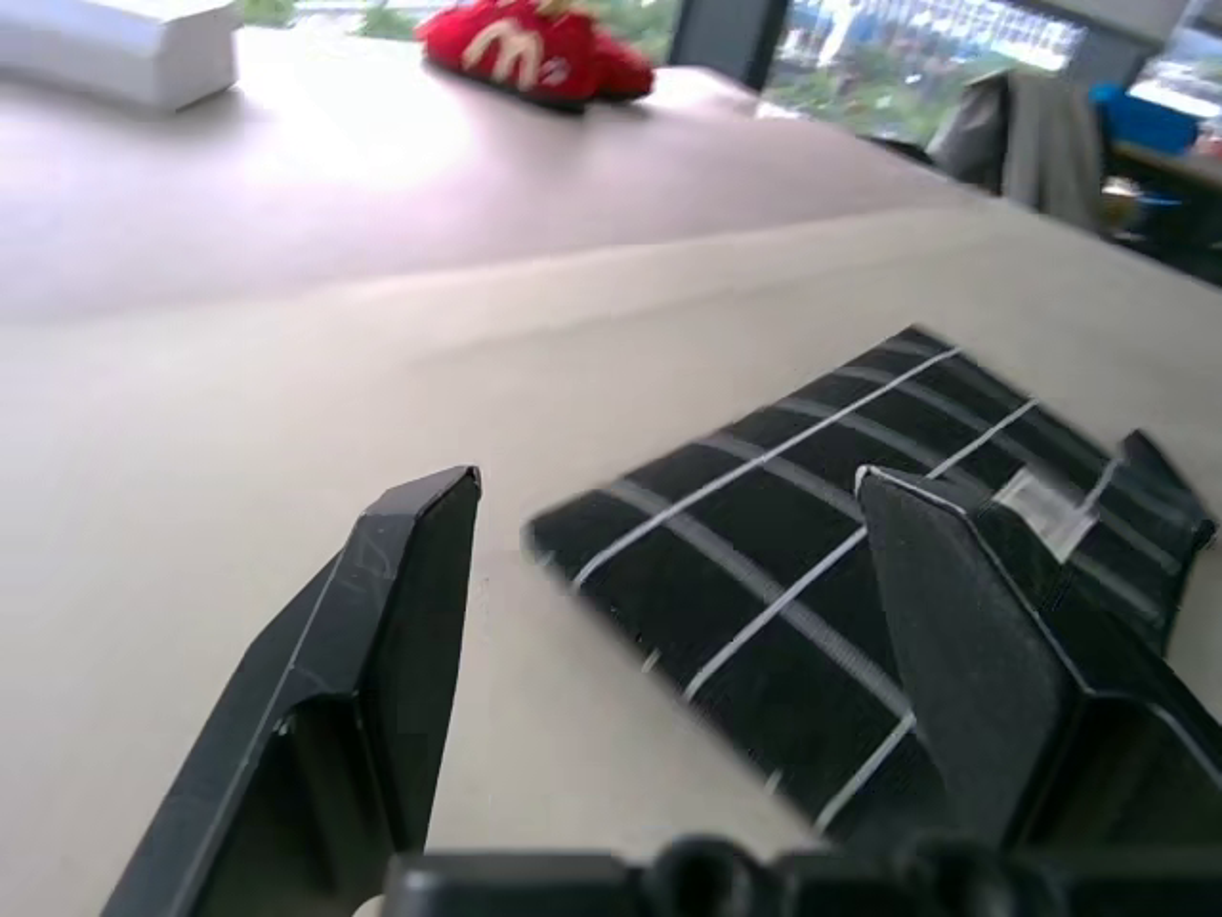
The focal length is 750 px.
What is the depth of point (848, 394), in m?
0.277
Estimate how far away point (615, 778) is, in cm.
14.6
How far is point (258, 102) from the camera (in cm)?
39.1
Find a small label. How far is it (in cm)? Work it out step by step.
Pixel: (1051, 514)
Edge pixels: (1014, 478), (1080, 539)
Size in pixels = sqrt((1080 - 1014)**2 + (539 - 478)**2) = 90 px
True size ~ 2.9 cm
Distance from the camera = focal length * true size / size in pixels = 750 * 2.9 / 90 = 24.2 cm
